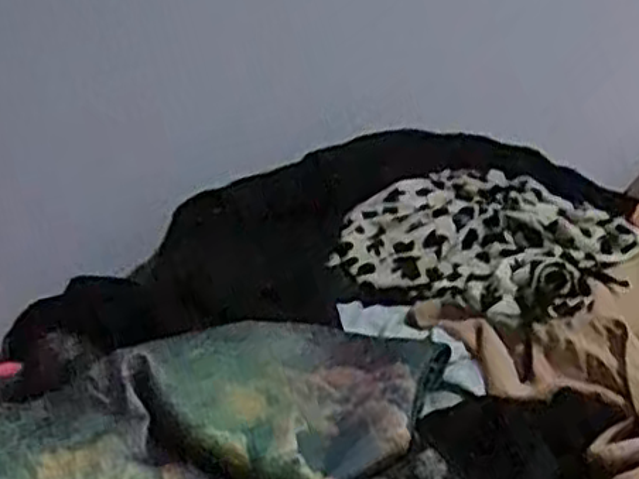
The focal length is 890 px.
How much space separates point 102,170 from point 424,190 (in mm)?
314

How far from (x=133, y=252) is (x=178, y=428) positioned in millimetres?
364

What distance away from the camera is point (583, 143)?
1.324 metres

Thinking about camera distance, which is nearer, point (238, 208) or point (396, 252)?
point (396, 252)

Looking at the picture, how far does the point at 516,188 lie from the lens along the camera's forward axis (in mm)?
851

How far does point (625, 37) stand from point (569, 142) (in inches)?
6.42

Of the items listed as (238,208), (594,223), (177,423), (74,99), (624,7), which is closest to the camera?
(74,99)

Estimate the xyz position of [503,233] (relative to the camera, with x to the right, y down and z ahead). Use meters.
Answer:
(0.161, -0.005, 0.783)

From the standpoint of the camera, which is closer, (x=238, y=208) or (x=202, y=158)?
(x=202, y=158)

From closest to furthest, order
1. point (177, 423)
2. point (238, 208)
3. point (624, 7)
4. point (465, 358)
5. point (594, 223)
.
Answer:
point (177, 423), point (465, 358), point (594, 223), point (238, 208), point (624, 7)

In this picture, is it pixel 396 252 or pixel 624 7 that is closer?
pixel 396 252

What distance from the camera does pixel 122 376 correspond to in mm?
580

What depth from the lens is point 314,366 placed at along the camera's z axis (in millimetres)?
620

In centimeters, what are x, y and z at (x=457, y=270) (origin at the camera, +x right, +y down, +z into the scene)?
(11.9, 2.7, 77.2)

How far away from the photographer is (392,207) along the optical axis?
2.819 feet

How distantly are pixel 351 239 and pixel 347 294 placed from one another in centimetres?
7.9

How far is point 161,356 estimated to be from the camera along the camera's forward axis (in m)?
0.589

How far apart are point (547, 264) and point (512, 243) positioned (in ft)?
0.254

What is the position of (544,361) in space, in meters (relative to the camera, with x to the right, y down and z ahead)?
(0.162, 0.087, 0.641)

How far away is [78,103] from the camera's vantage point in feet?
1.698

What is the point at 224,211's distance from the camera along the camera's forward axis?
2.943 ft

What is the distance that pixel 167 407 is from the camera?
0.567m

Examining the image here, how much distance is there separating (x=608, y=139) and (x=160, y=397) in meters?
0.968
